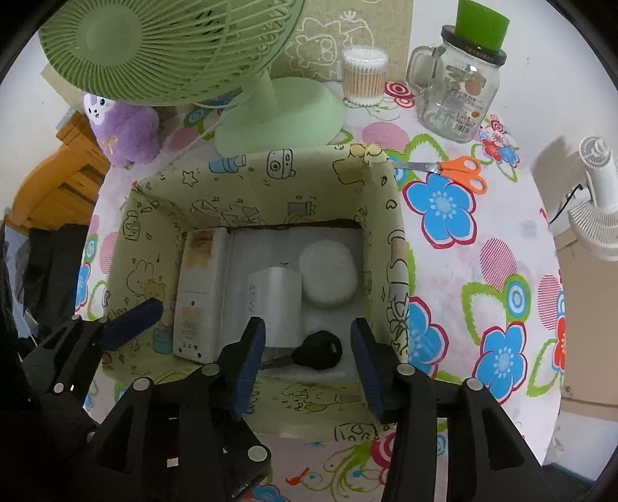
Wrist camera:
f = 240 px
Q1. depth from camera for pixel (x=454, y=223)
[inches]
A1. 8.0 inches

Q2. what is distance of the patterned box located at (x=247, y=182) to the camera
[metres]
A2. 0.149 metres

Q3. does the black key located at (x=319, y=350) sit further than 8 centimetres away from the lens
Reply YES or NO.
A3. YES

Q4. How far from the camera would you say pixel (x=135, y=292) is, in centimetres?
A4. 15.1 centimetres

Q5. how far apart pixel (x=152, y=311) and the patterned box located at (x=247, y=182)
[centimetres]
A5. 11.3 centimetres

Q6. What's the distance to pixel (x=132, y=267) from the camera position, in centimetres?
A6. 15.0 centimetres

